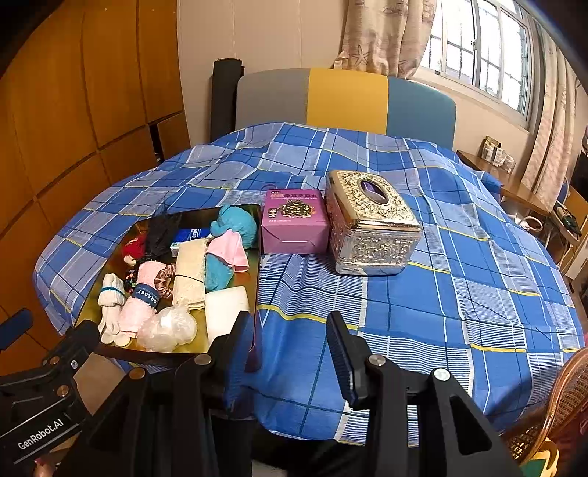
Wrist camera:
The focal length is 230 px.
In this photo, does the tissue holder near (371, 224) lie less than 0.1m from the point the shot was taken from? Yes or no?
No.
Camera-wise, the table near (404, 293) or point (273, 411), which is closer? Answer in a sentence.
The nearer to the camera, of the table near (404, 293) and point (273, 411), is point (273, 411).
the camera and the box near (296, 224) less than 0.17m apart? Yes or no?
No.
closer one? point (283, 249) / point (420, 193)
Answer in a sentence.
Between point (283, 249) and point (420, 193), the one closer to the camera is point (283, 249).
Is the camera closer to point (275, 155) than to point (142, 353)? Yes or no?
No.
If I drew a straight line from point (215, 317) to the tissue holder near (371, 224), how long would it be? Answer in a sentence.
The vector from point (215, 317) to the tissue holder near (371, 224) has a length of 0.227m.
